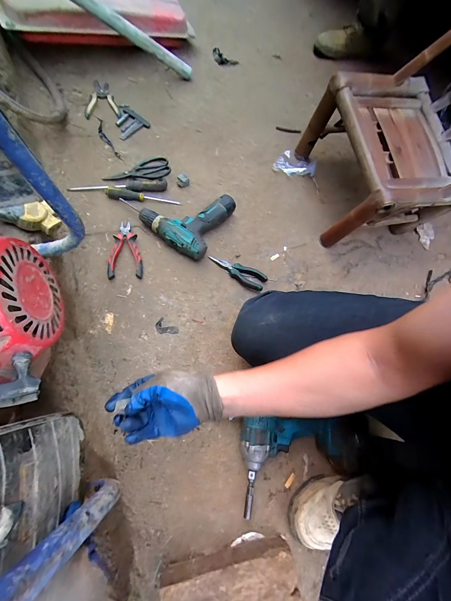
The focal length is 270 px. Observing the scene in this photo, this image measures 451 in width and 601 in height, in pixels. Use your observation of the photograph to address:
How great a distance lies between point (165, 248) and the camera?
2.093 feet

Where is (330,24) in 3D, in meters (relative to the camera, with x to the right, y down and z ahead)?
(0.173, -0.457, 0.441)

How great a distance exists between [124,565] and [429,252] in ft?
2.973

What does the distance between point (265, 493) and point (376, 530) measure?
251 mm

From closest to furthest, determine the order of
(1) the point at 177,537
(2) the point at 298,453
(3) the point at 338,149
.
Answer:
(1) the point at 177,537
(2) the point at 298,453
(3) the point at 338,149

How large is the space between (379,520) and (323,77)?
776 mm

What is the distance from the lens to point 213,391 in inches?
13.79

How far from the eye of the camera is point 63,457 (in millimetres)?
288

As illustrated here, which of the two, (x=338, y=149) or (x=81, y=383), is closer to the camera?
(x=81, y=383)

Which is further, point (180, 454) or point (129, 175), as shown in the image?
point (129, 175)

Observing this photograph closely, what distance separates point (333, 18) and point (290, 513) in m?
0.842

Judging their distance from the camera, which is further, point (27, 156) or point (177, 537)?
point (177, 537)

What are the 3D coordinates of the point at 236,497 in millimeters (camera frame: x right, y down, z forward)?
(21, 370, 502)

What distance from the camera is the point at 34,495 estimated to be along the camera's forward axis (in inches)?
8.86

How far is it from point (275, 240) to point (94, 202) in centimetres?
44.8

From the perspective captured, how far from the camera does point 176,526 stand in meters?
0.478

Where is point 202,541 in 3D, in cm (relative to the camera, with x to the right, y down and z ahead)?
(-4.1, 42.8, 47.5)

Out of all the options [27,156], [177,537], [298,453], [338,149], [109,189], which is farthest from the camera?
[338,149]

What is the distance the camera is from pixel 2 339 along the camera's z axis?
269 millimetres

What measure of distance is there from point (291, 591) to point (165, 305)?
53.5 centimetres

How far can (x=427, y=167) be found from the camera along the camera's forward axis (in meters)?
0.542

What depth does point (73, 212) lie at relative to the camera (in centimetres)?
39.4

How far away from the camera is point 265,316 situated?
47.0 centimetres
